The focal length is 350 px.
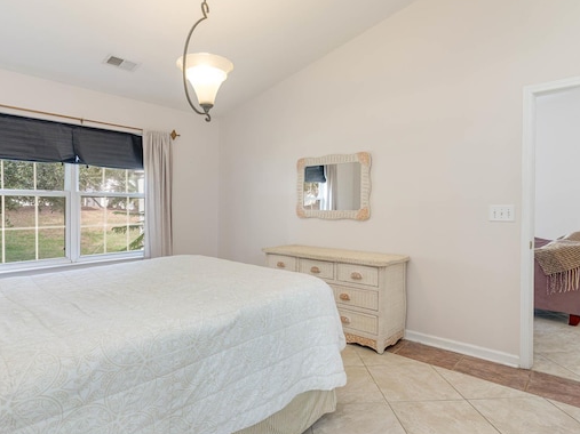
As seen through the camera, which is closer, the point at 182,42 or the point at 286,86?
the point at 182,42

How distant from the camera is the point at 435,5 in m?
2.73

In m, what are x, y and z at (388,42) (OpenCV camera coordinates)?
(0.85, -1.50, 2.99)

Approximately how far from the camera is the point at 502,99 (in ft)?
8.03

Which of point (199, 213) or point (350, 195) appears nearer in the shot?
point (350, 195)

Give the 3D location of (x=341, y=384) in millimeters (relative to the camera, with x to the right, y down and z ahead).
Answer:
(247, 801, 1684)

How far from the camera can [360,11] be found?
2843 mm

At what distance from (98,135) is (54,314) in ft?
8.46

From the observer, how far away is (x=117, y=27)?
100 inches

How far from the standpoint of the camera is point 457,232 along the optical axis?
267 cm

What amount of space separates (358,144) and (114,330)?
103 inches

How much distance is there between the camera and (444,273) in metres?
2.75

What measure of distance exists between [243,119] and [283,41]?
1.29m

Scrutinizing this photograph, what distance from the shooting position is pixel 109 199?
3572mm

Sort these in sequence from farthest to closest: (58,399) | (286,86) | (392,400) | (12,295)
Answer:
(286,86)
(392,400)
(12,295)
(58,399)

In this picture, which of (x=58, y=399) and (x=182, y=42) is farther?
(x=182, y=42)

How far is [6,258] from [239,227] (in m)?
2.21

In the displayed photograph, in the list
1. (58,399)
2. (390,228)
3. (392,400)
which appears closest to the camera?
(58,399)

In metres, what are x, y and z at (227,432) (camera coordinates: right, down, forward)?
(-0.22, 0.76, 1.24)

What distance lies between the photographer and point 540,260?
3.21m

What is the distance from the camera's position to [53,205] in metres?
3.22

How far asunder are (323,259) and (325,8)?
201 cm

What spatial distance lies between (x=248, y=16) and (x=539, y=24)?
6.58 feet
